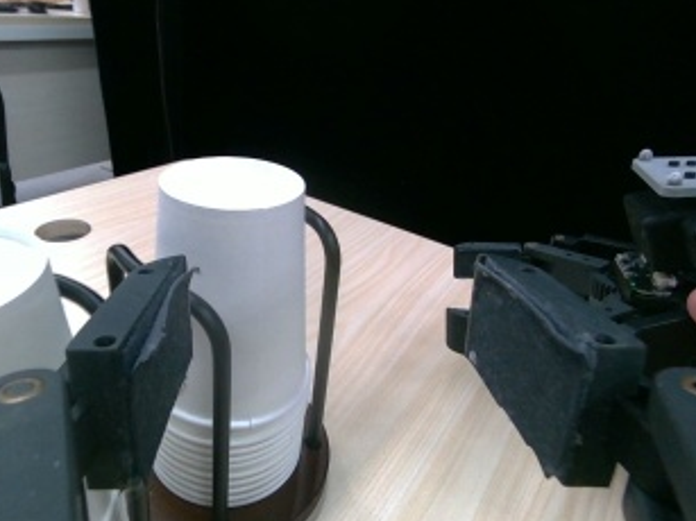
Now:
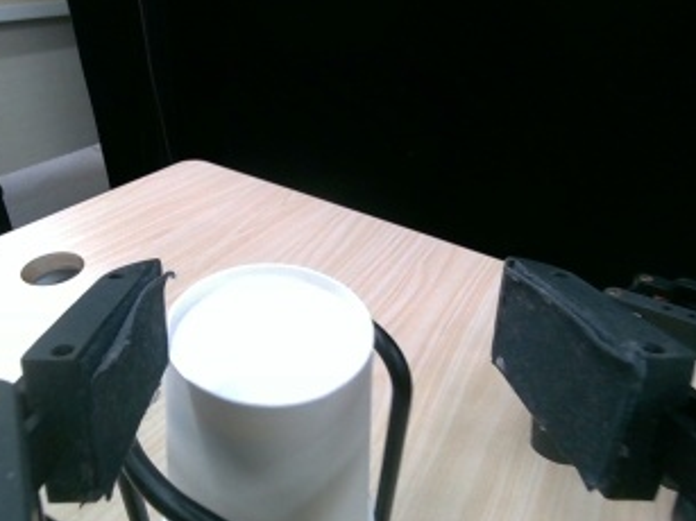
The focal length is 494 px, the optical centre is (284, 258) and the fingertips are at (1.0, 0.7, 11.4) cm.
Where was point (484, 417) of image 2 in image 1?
[426, 358]
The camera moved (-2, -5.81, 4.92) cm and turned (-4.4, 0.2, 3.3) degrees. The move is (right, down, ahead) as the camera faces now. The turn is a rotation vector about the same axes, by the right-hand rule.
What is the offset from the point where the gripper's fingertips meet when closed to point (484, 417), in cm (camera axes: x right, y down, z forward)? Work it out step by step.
Match in image 1: (426, 358)
Lens distortion: small
Without the rotation = (426, 358) rotated by (4.4, -0.2, -3.3) degrees = (427, 311)
Shift in y = 311 − 417 = -106 px
Pixels from centre = 311 − 258 = 53 px
Depth = (focal length × move down − pixels from centre × move ahead) / shift = (494 × (-5.81) − 53 × 4.92) / (-106) = (-2870.14 − 260.76) / (-106) = -3130.9 / (-106) = 29.5 cm
Right of the camera = (x − centre x) × depth / focal length = (484 − 284) × 29.5 / 494 = 11.9 cm
Down from the camera = (y − centre y) × depth / focal length = (417 − 258) × 29.5 / 494 = 9.5 cm
From the fingertips = (right, down, depth) − fingertips = (11.9, 9.5, 29.5) − (1.0, 0.7, 11.4) = (10.9, 8.8, 18.1) cm
Would closing now pinch that exact spot? no
